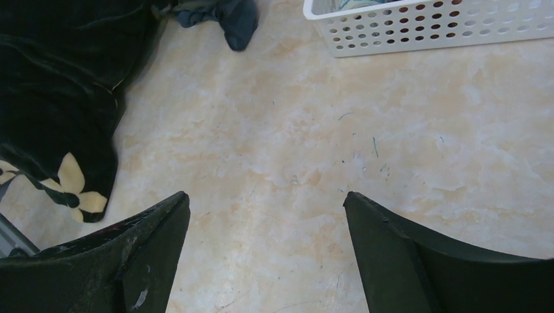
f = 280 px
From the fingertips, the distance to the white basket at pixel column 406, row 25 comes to 10 inches.
